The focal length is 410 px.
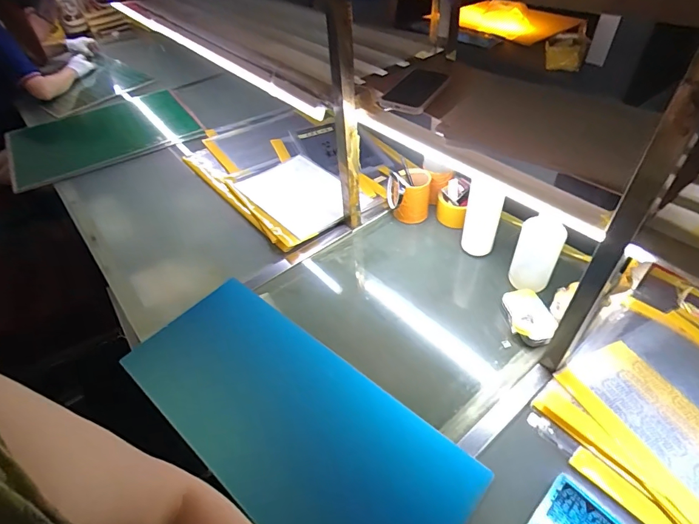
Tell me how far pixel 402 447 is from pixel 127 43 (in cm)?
186.6

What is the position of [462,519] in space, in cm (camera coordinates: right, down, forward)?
(15.1, 34.3, 55.2)

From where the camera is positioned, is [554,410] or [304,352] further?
[304,352]

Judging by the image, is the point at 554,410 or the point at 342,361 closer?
the point at 554,410

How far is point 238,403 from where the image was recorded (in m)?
0.725

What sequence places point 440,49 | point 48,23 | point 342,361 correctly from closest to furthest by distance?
1. point 342,361
2. point 440,49
3. point 48,23

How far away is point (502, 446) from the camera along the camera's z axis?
0.608 metres

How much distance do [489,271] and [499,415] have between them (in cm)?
31.6

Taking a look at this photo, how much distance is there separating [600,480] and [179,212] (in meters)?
1.006

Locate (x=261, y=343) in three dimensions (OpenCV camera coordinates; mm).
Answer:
(-164, 152, 770)

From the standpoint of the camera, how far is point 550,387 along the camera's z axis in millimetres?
659

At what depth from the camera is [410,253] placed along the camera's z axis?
3.211ft

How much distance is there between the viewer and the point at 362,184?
1006 millimetres

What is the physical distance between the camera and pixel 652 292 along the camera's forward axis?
0.782 meters

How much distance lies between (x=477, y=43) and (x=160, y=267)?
59.12 inches

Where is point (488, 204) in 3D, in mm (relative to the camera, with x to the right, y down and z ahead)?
(286, -119, 850)

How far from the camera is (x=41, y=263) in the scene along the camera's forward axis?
1.729 m

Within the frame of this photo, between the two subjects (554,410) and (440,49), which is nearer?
(554,410)

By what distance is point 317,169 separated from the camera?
1.073 metres

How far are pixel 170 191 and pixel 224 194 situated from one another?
0.162m

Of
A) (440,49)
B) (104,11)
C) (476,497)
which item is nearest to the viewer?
(476,497)

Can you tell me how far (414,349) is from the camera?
30.51 inches

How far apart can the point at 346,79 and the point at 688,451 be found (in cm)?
78.1
